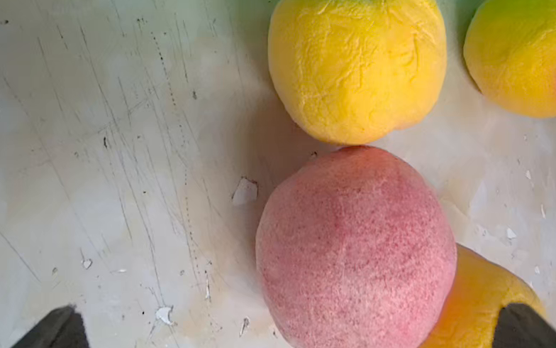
The spot at pixel (143, 85) and the spot at pixel (366, 223): distance?
A. 31 millimeters
B. 46 millimeters
C. 68 millimeters
D. 102 millimeters
D
Which one is more in the foreground, the spot at pixel (461, 168) or the spot at pixel (384, 0)?
A. the spot at pixel (461, 168)
B. the spot at pixel (384, 0)
B
When you look at this photo, can you tell me which of the two, the spot at pixel (544, 126) or the spot at pixel (366, 223), is positioned farther away from the camera that took it?
A. the spot at pixel (544, 126)
B. the spot at pixel (366, 223)
A
